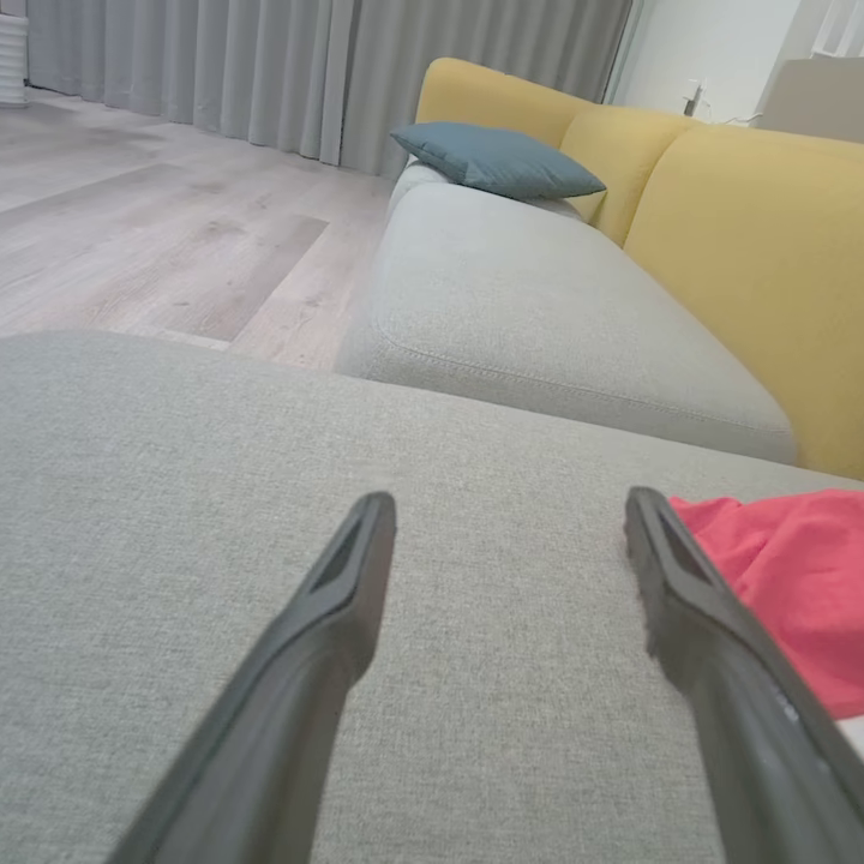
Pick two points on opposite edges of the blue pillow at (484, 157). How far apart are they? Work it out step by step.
Physical size ≈ 63.2 cm
Edge pixels: (395, 138), (602, 184)
Size in the image = √((602 − 395)² + (184 − 138)²) = 212 px
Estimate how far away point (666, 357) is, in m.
0.717
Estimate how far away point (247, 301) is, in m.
1.400
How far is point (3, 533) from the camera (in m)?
0.232
